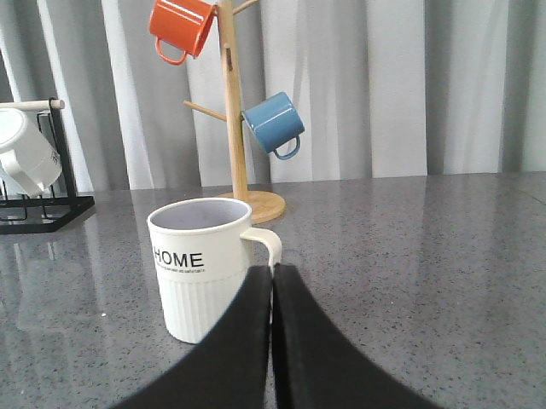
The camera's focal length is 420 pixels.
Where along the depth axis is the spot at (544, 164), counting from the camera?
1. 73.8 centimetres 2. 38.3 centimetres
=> 1. 73.8 centimetres
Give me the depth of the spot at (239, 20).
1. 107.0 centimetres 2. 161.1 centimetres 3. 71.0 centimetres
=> 3. 71.0 centimetres
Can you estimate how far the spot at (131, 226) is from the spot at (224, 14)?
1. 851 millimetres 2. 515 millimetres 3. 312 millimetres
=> 3. 312 millimetres
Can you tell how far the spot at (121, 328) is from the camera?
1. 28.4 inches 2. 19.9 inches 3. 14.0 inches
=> 3. 14.0 inches
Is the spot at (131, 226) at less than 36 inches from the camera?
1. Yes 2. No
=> 1. Yes
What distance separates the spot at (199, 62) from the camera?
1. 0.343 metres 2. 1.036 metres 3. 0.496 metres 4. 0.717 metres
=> 4. 0.717 metres
